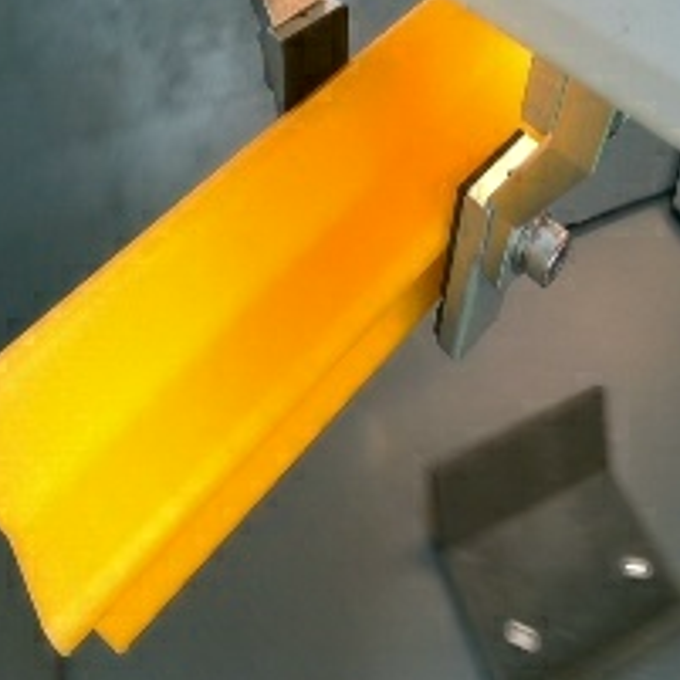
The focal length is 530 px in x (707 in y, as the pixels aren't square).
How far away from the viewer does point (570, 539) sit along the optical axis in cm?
30.2

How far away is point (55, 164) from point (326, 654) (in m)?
0.268

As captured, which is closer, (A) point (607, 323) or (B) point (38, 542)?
(B) point (38, 542)

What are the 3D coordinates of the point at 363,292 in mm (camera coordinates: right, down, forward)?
(6, -9, 129)

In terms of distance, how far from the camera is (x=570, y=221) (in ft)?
1.408

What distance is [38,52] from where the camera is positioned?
31.8 cm

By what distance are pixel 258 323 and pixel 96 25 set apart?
0.281 meters

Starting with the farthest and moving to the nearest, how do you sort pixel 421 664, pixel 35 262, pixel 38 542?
pixel 35 262, pixel 421 664, pixel 38 542

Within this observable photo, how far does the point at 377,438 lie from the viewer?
0.340 meters

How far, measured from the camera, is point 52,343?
0.115m

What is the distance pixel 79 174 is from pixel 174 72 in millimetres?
76

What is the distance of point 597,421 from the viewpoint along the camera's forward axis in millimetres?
317

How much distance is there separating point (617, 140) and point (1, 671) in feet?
1.632

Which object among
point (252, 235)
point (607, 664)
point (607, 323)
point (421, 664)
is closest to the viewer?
point (252, 235)

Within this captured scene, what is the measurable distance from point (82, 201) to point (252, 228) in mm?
249

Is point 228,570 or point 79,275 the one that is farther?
point 79,275

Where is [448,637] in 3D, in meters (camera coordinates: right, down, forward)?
(0.058, 0.120, 0.282)

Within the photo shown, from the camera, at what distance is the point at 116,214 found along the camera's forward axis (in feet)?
1.100

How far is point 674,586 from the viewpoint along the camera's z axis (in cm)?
29.0

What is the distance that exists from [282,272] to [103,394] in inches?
1.73

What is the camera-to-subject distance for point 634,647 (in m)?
0.227

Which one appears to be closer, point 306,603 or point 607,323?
point 306,603

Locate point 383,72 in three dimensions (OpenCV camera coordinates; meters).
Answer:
(0.012, -0.054, 0.142)
